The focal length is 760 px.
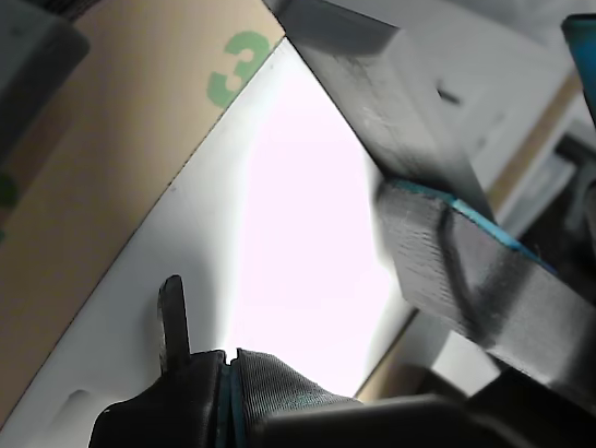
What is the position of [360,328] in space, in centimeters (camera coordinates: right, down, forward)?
(1.4, 2.4, 16.9)

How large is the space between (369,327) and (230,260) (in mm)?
57

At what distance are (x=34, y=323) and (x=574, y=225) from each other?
209.0 centimetres

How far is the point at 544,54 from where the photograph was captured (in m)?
1.793

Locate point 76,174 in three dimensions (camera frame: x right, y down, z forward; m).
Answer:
(-0.028, -0.006, 0.092)

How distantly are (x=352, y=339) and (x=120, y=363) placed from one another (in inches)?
2.60

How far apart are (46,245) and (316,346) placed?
0.078 meters

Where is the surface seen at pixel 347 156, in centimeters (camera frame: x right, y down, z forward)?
(0.9, -1.2, 13.7)

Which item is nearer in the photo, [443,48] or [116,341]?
[116,341]

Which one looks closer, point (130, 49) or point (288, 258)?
point (130, 49)

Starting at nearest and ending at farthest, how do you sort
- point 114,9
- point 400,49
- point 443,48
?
point 114,9 < point 400,49 < point 443,48

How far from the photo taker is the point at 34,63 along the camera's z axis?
0.065 m

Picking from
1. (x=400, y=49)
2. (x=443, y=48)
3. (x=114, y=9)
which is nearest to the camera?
(x=114, y=9)

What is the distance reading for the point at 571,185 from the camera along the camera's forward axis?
2.012 metres

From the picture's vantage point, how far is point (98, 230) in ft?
0.326

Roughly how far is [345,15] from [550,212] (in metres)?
2.003

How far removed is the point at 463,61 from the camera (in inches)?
68.53

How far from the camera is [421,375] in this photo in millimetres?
207

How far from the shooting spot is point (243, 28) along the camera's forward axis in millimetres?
101

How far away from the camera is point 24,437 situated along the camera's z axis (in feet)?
0.350

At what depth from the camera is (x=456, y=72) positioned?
171.8 cm

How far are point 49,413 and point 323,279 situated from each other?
6.2 cm

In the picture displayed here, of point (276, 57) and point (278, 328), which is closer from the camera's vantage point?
point (276, 57)
